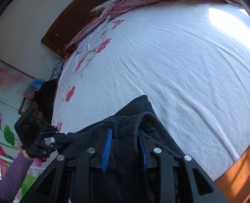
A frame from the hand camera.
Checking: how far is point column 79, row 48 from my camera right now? Maybe 847 mm.
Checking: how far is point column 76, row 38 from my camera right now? Maybe 984 mm.
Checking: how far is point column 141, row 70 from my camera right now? Maybe 226 mm.
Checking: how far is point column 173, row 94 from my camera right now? Maybe 160 mm.
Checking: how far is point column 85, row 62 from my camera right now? Maybe 529 mm.
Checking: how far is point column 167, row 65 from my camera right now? Maybe 187 mm.
